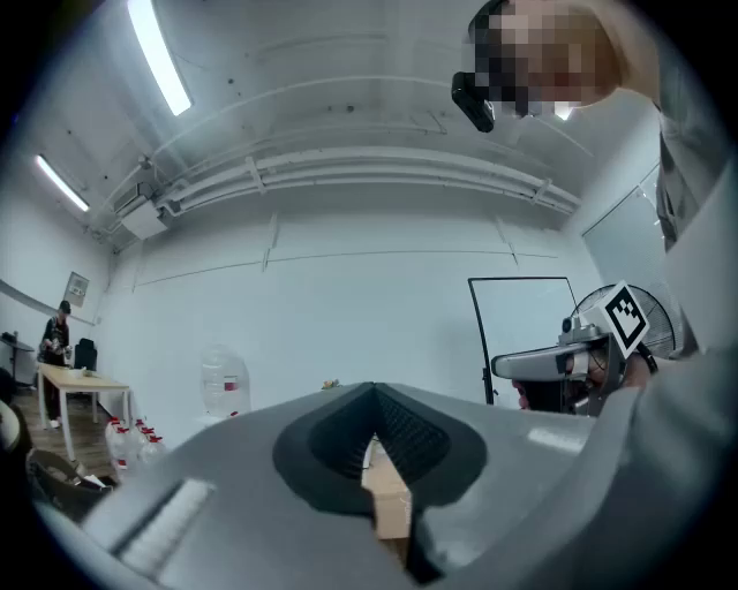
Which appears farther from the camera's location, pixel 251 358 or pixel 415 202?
pixel 415 202

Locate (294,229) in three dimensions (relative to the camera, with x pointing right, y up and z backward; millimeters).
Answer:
(-725, 654, -1540)

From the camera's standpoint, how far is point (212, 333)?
1179 millimetres

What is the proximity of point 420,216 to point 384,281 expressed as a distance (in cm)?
84.1

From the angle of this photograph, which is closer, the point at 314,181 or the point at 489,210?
the point at 314,181

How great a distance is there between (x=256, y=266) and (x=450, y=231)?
186.0cm

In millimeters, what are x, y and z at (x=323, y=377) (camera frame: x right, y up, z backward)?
(-316, -549, -1106)

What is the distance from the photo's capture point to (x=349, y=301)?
1.30 m

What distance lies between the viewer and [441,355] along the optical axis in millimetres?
1166

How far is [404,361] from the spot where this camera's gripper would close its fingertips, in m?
1.14

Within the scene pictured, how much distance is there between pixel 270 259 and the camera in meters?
1.43

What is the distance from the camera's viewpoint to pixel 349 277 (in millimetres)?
1369

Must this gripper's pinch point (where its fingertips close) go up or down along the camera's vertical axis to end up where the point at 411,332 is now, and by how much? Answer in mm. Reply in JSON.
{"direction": "down", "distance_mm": 201}

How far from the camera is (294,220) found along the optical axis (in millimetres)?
1582

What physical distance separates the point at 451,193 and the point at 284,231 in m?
1.92

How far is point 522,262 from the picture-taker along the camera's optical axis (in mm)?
1448

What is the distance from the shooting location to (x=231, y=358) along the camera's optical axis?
988 mm

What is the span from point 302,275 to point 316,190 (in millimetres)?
1102

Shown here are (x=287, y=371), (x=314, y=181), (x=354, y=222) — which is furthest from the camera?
(x=354, y=222)

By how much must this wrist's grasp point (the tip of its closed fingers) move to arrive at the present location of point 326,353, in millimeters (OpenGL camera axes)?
(-307, -338, -1053)

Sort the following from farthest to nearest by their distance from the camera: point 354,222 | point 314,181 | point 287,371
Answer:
1. point 354,222
2. point 314,181
3. point 287,371

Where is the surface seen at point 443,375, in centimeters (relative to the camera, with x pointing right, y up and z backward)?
(52.1, -55.2, -111.7)

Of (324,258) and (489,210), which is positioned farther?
(489,210)

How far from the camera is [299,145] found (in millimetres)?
1325

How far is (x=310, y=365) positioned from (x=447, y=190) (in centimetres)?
231.7

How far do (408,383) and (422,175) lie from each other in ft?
5.63

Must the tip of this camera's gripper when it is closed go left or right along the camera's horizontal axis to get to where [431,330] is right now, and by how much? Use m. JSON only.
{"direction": "right", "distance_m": 0.450}
